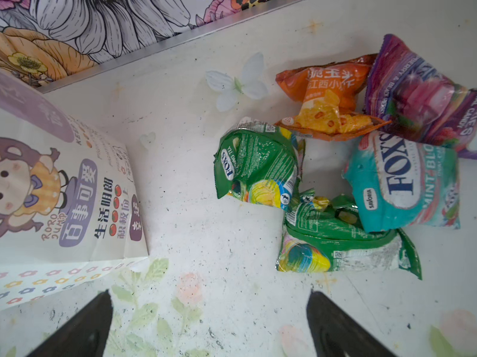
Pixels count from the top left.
**What's the distance between the gripper's fingertips and the green packet located at x=258, y=164?**
194mm

